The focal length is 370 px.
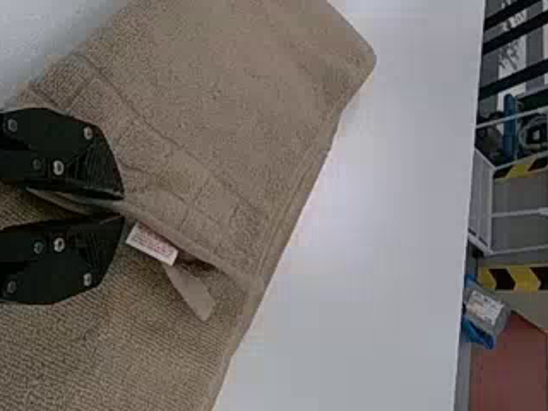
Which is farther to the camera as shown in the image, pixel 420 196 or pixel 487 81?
pixel 487 81

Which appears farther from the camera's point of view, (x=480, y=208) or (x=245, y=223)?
(x=480, y=208)

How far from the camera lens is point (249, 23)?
0.285 m

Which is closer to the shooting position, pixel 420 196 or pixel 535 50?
pixel 420 196

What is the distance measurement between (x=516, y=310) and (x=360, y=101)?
2373 mm

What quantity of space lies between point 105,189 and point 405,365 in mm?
299

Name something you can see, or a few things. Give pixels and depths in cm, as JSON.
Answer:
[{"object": "towel", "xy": [223, 93], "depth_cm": 25.9}]

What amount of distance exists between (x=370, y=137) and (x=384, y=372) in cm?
21.7

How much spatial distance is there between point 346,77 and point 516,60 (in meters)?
3.446

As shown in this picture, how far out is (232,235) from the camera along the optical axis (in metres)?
0.242

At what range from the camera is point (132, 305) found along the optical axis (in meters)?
0.205

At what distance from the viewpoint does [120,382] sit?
19.4 cm

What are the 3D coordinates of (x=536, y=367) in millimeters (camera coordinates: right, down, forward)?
(1540, 952, 2284)

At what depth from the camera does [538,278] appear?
6.085 feet

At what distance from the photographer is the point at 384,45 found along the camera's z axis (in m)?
0.428

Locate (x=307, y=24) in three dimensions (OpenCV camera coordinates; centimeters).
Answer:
(2.8, -15.5, 31.9)

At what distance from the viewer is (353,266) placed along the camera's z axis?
1.074ft

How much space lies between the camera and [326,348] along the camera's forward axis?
0.292 m
